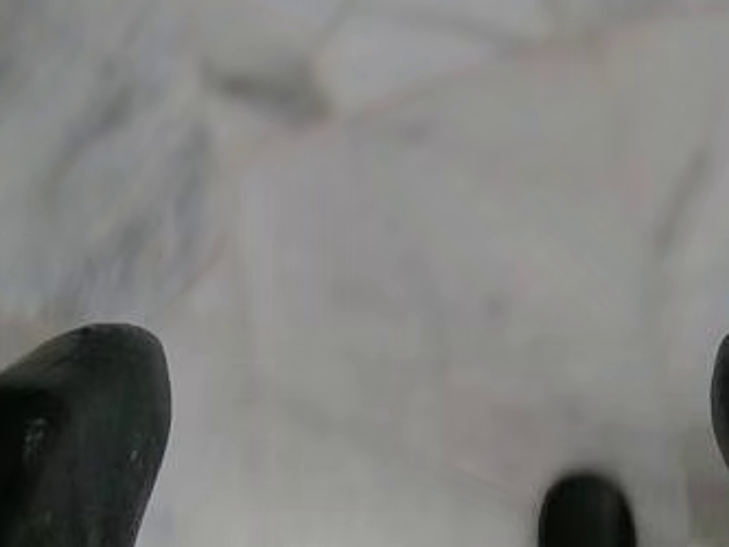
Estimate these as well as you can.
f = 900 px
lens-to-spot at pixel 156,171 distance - 757 millimeters
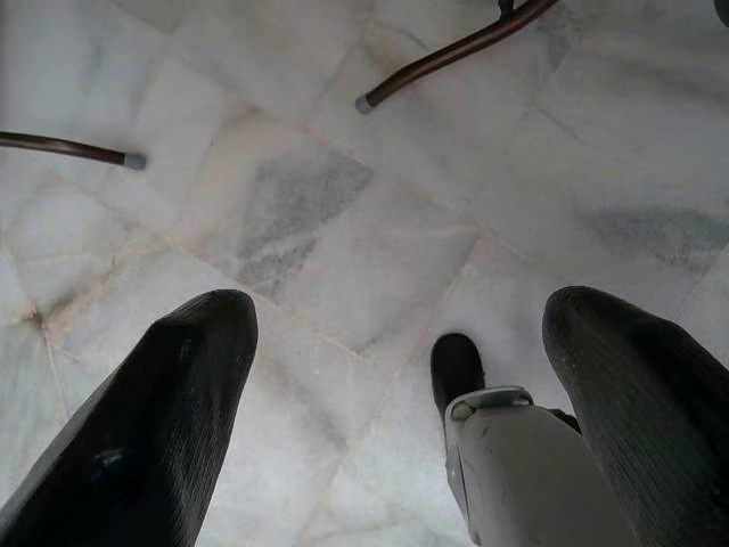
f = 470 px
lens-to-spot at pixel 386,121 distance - 695 millimeters
